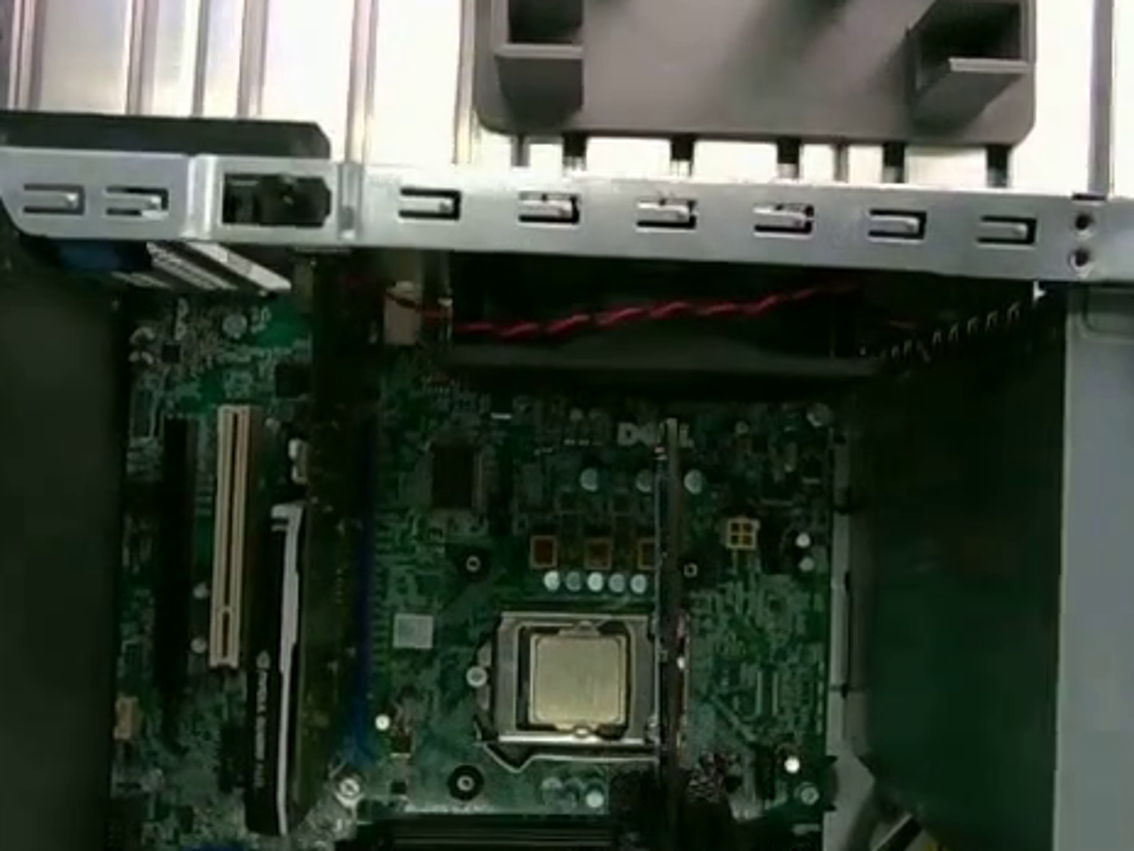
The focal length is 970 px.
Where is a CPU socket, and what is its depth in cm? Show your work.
Pixel: (570, 673)
Opposite edges: (571, 615), (571, 747)
Size in pixels = 747 - 615 = 132 px
True size ≈ 4.5 cm
Distance from the camera = focal length × true size / size in pixels = 970 × 4.5 / 132 = 33.1 cm
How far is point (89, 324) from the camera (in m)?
0.31
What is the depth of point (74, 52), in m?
0.35
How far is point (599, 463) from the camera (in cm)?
33.7
